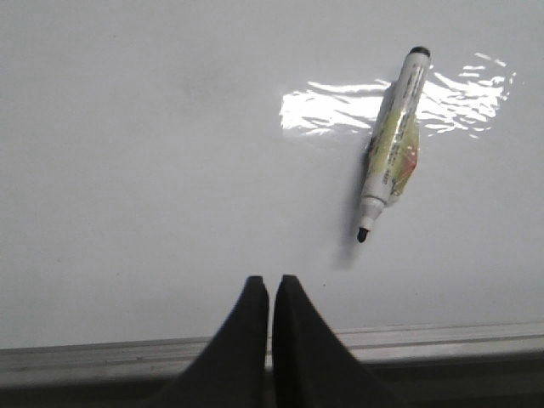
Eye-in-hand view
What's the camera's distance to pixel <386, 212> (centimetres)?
25.7 cm

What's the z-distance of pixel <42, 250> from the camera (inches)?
9.5 in

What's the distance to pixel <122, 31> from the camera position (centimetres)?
28.5 cm

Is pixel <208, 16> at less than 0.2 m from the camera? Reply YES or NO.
NO

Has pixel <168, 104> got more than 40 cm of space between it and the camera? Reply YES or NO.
NO

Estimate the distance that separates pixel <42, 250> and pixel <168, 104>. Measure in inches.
4.5 in

